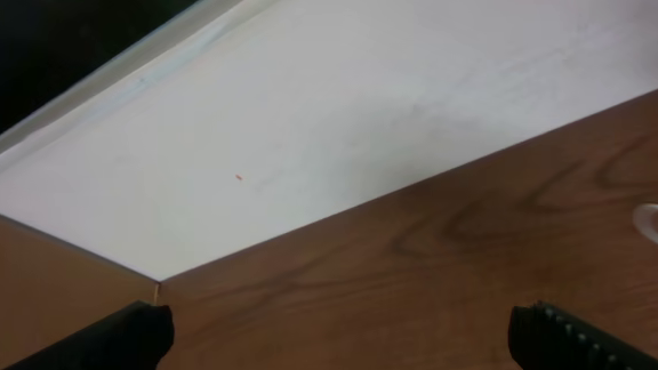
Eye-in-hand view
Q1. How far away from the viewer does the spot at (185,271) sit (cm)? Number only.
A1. 77.4

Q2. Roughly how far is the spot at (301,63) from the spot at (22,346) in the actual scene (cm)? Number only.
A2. 57.9

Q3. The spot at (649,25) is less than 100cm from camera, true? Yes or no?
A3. yes

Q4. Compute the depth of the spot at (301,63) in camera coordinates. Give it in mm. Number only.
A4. 429

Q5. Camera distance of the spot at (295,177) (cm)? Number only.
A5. 57.6

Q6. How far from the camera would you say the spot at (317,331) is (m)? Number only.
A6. 0.552

